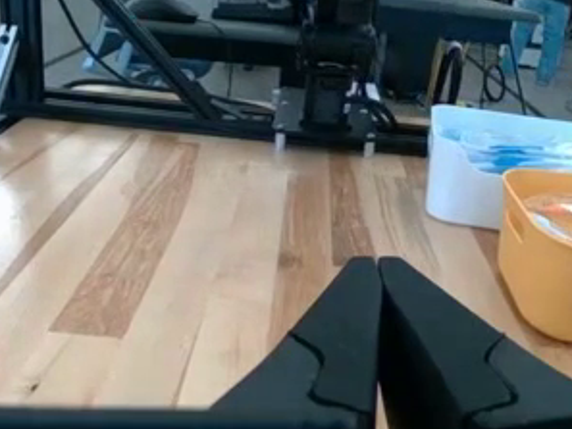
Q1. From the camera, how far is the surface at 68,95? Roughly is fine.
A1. 81 cm

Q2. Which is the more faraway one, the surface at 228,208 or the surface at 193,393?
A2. the surface at 228,208

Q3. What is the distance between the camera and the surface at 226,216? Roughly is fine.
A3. 56 cm

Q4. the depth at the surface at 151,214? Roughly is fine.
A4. 55 cm

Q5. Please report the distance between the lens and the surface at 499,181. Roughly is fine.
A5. 56 cm

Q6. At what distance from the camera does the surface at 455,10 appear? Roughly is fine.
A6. 113 cm

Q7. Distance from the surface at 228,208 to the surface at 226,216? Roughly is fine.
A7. 2 cm

